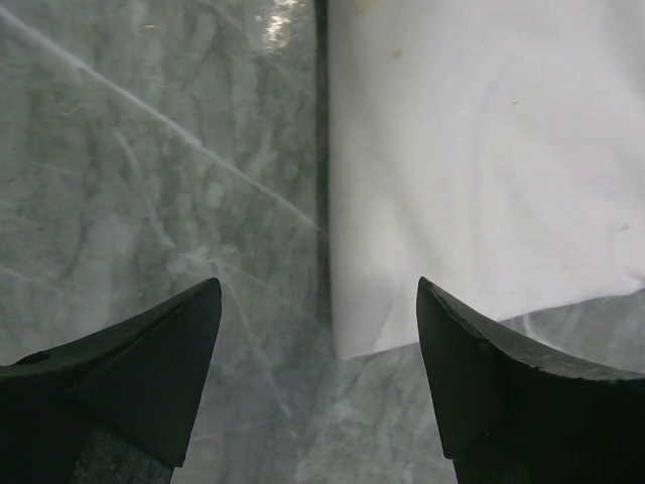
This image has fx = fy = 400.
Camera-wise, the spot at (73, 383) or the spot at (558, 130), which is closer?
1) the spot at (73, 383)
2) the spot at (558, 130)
1
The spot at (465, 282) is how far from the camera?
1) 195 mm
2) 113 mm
1
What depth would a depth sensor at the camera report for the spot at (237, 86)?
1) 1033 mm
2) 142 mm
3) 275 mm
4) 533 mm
2
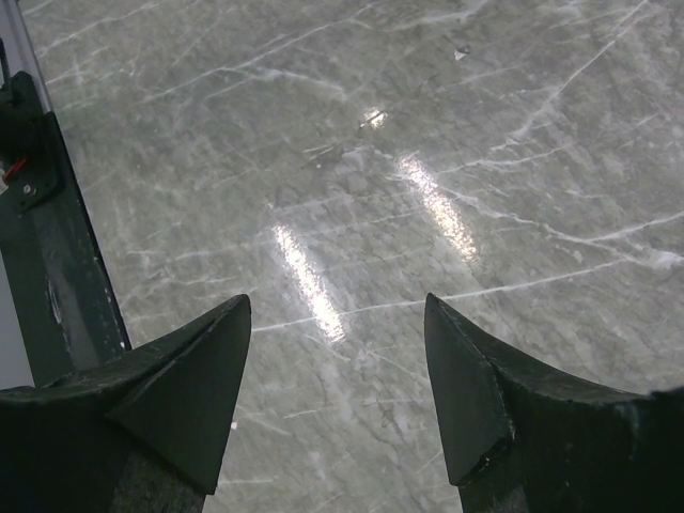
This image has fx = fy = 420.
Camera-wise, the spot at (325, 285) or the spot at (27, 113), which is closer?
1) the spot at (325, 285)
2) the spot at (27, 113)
1
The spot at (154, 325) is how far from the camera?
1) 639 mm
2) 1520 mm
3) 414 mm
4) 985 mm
3
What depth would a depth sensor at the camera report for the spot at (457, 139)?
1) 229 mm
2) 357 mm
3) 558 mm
2
